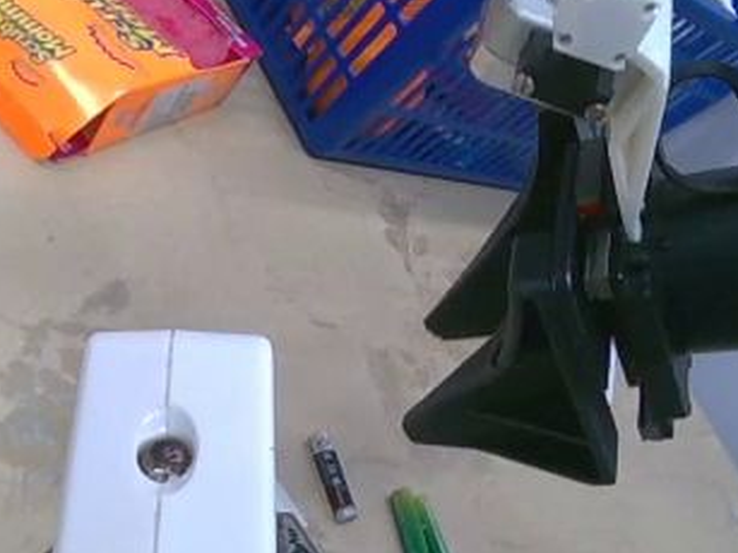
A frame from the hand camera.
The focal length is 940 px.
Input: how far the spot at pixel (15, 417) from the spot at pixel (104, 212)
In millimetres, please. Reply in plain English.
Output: 130 millimetres
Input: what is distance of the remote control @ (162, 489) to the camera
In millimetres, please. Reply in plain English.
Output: Depth: 79 millimetres.
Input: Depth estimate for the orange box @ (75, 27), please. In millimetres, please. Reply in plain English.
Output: It's about 423 millimetres away.
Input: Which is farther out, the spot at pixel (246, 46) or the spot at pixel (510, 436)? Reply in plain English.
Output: The spot at pixel (246, 46), it's more distant.
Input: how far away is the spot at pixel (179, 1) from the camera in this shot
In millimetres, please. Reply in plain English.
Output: About 508 millimetres from the camera.
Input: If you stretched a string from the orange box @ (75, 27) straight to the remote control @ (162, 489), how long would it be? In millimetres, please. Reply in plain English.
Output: Straight line: 386 millimetres.
